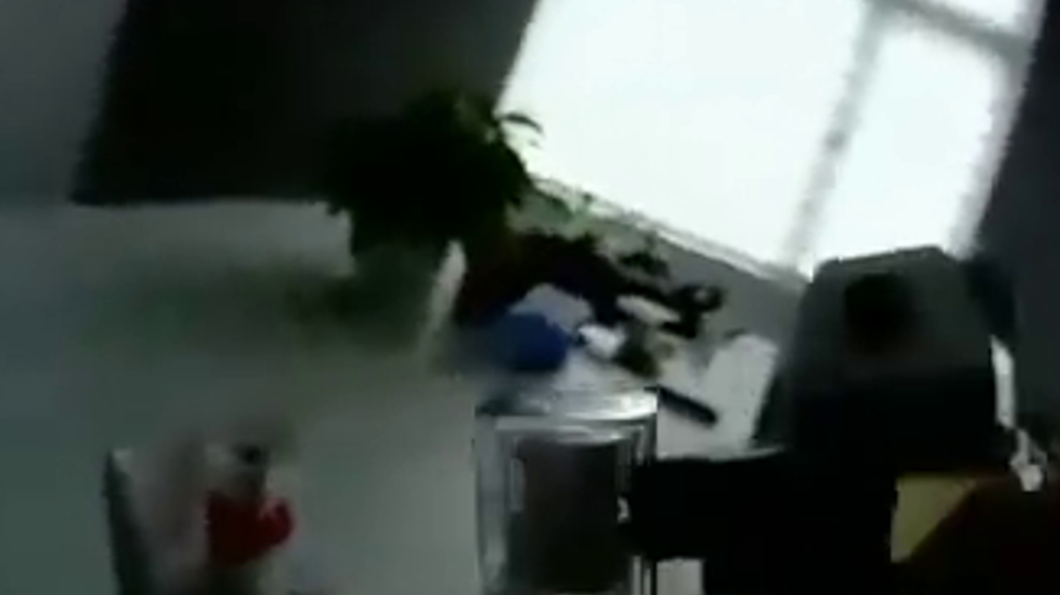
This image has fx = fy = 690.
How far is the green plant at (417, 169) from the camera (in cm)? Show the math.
Physical size ≈ 30.9 cm
Opposite edges: (326, 172), (524, 167)
Size in the image = sqrt((524 - 326)^2 + (172 - 167)^2) = 198 px
Distance from the camera = focal length * physical size / size in the image = 690 * 30.9 / 198 = 107.7 cm
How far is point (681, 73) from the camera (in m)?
2.15
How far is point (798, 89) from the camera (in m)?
2.03
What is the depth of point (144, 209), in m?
1.12
